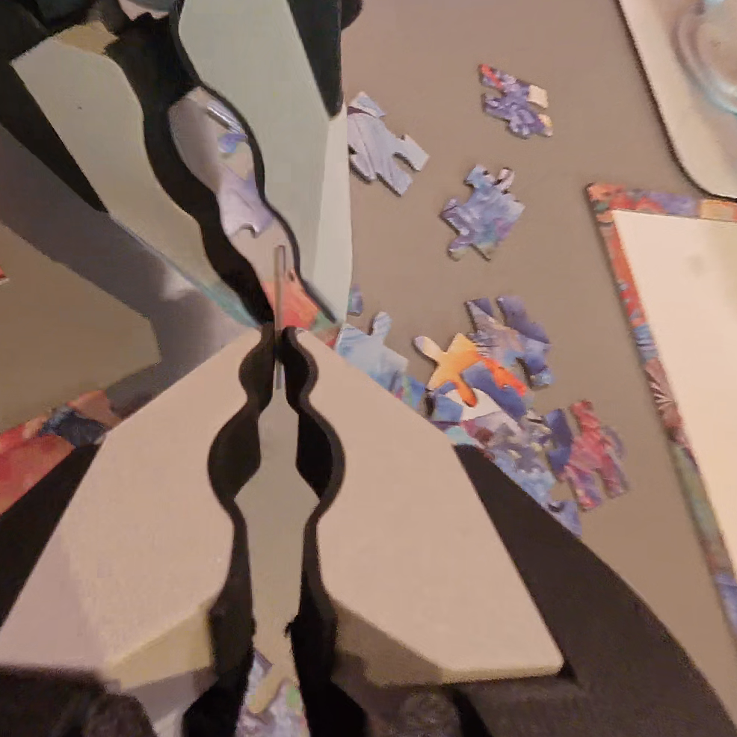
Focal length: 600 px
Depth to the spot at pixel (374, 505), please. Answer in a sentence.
The distance from the camera to the spot at pixel (374, 505) comes out to 8.4 cm.
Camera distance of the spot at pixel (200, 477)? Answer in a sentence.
From where the picture was taken, the spot at pixel (200, 477) is about 8.5 cm away.
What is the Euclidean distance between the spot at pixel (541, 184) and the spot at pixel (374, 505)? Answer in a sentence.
distance from the spot at pixel (541, 184) to the spot at pixel (374, 505) is roughly 30.8 cm
